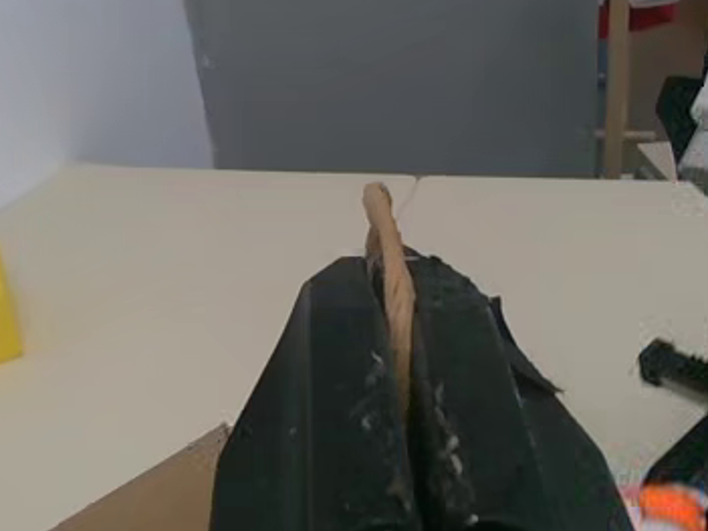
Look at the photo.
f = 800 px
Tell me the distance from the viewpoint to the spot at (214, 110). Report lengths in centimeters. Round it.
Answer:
105 cm.
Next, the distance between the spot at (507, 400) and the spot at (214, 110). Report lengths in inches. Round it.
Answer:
40 in.
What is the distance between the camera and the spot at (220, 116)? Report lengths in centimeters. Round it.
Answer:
105 cm.
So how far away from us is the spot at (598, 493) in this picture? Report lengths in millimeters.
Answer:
63 mm.
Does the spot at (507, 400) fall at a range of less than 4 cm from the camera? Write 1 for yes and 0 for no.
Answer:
0
